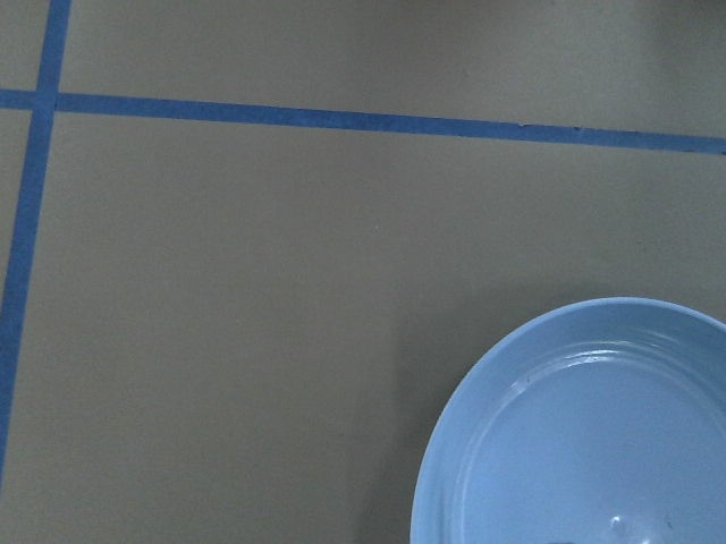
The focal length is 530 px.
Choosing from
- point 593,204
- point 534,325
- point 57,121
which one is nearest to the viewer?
point 534,325

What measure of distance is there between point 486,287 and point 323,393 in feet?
0.304

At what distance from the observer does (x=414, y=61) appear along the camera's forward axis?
0.277 m

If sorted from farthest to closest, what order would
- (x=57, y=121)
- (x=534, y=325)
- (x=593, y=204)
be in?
(x=593, y=204), (x=57, y=121), (x=534, y=325)

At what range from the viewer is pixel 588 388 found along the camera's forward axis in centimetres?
24.2

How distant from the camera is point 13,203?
0.773 ft

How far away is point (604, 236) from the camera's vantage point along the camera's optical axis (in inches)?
10.61

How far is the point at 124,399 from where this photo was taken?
22.4cm

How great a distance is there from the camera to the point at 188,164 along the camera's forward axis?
0.250 m

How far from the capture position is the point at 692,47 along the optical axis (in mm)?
303

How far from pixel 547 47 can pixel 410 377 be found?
0.644 feet

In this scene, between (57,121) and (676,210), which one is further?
(676,210)

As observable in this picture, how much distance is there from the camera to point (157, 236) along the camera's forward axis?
0.789 ft

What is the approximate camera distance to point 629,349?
0.243 metres

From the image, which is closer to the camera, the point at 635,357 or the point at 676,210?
the point at 635,357

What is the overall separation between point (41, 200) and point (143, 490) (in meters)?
0.136

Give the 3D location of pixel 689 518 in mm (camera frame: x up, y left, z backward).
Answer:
(-108, -145, -233)

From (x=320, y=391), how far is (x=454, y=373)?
0.205ft

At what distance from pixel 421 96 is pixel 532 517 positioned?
208 mm

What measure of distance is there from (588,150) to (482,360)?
0.450 ft

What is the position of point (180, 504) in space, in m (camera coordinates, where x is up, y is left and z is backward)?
(-0.095, 0.076, -0.219)

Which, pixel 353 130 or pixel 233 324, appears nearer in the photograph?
pixel 233 324

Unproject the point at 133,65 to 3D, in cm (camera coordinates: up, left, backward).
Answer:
(10.2, 11.2, -25.6)
